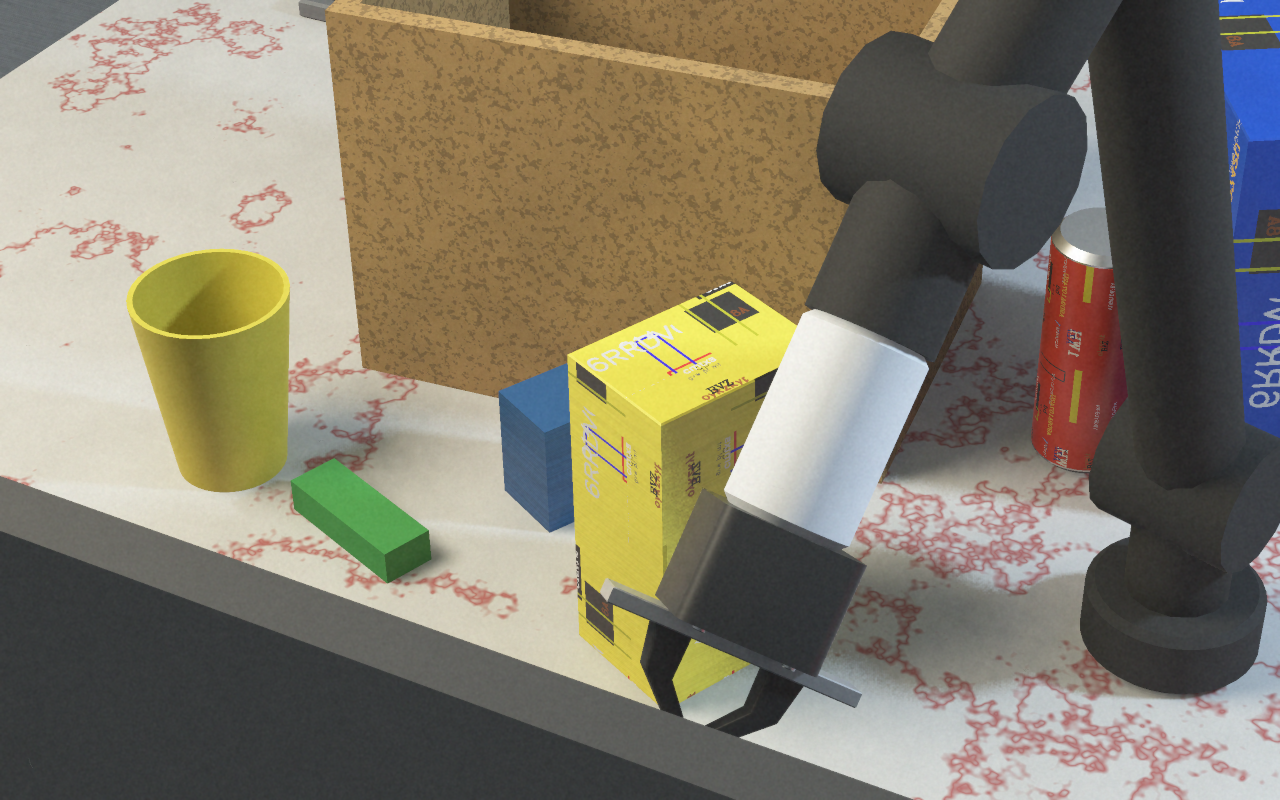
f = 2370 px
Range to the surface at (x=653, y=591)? The range from the camera to the surface at (x=653, y=591) is 1.058 m.
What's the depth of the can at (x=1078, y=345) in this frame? The depth of the can at (x=1078, y=345) is 1.183 m.
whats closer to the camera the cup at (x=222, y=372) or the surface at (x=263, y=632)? From the camera's viewpoint, the closer of the cup at (x=222, y=372) and the surface at (x=263, y=632) is the surface at (x=263, y=632).
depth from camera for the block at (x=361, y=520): Relative to the camera, the block at (x=361, y=520) sits at a depth of 1.181 m.
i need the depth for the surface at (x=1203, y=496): The estimated depth of the surface at (x=1203, y=496) from the camera is 1.034 m.
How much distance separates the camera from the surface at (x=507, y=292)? The surface at (x=507, y=292) appears at a camera distance of 1.249 m.
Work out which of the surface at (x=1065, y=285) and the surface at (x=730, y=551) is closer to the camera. Comparing how far the surface at (x=1065, y=285) and the surface at (x=730, y=551) are from the camera, the nearer is the surface at (x=730, y=551).
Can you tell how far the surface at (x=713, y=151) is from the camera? The depth at the surface at (x=713, y=151) is 1.150 m.
